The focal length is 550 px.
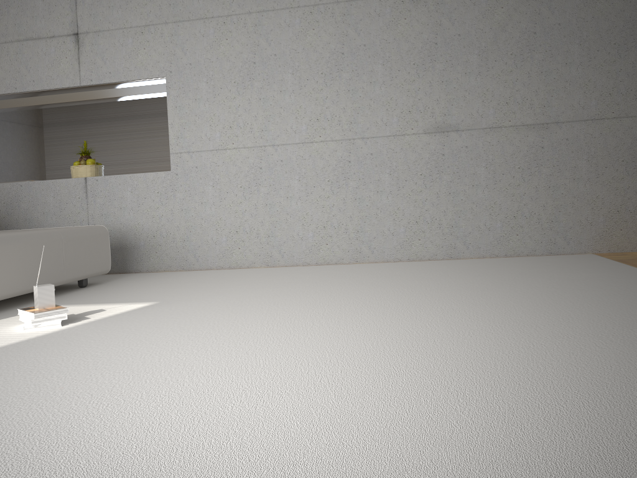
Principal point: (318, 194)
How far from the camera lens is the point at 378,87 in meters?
5.20

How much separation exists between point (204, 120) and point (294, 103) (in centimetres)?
93

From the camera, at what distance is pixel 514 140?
5.00 m

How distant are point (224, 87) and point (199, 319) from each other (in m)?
3.00

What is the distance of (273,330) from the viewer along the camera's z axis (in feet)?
8.78

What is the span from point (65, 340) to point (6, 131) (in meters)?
7.98

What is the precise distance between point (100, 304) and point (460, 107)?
3.46 m

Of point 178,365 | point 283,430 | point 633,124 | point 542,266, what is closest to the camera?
point 283,430

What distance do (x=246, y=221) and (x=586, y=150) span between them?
321 centimetres

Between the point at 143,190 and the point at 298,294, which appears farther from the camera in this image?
the point at 143,190

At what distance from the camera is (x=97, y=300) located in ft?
12.9

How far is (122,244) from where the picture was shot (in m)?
5.63

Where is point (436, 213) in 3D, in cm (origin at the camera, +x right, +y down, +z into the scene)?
(110, 17, 511)

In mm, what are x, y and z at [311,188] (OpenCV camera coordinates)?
(-63, -65, 5308)

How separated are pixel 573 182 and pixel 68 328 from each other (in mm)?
4195

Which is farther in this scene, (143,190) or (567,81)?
(143,190)

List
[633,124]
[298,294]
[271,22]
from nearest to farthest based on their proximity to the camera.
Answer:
[298,294] < [633,124] < [271,22]

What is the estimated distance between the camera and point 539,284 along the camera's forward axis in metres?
3.50

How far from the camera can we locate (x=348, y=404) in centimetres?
164

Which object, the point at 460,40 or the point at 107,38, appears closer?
the point at 460,40

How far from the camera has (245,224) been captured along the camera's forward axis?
542 cm

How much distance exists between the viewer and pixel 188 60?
5516 mm

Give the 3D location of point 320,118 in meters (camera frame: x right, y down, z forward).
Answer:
(0.01, -0.74, 5.29)
